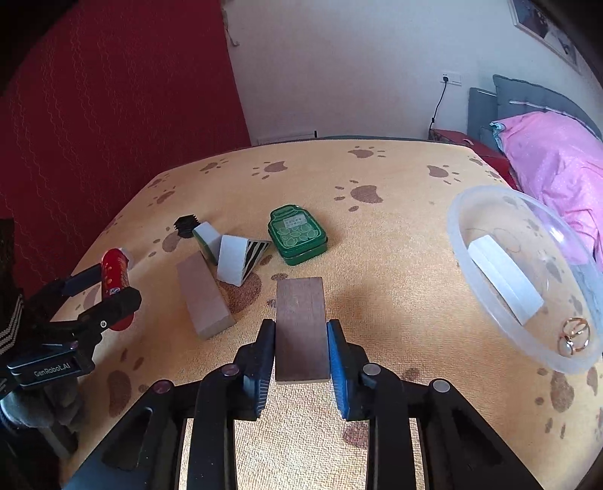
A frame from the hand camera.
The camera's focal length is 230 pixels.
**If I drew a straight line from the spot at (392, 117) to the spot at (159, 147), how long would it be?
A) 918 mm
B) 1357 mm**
B) 1357 mm

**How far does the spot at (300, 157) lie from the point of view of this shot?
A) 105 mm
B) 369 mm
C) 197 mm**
B) 369 mm

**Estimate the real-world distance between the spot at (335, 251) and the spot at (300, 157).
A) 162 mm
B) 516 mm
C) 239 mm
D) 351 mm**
C) 239 mm

